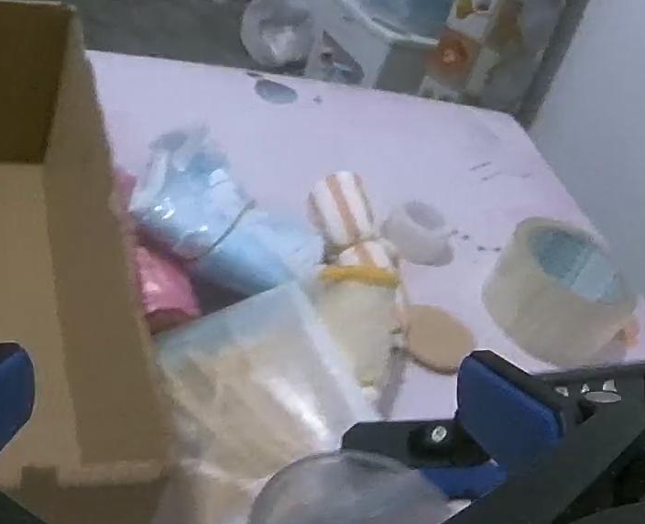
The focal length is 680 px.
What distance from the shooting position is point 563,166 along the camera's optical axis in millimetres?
1172

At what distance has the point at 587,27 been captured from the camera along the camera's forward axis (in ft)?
3.58

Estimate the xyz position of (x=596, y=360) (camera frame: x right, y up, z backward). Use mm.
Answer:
(190, -70, -448)

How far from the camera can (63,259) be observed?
0.33 metres

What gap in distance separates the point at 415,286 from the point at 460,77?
2.646 ft

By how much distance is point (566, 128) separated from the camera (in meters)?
1.16

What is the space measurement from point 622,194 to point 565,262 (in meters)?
0.66

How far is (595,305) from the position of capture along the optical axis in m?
0.41

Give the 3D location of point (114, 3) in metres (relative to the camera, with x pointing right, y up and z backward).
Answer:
(-0.594, 0.746, -1.828)

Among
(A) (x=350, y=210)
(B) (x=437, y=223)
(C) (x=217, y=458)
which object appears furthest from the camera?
(B) (x=437, y=223)

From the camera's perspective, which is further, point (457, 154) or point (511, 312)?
point (457, 154)

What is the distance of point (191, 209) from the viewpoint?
329 mm

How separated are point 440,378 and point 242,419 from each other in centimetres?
14.8

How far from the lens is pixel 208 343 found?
0.30 metres

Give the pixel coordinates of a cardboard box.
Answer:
(98,187)

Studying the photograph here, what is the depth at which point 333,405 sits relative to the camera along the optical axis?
0.943 feet
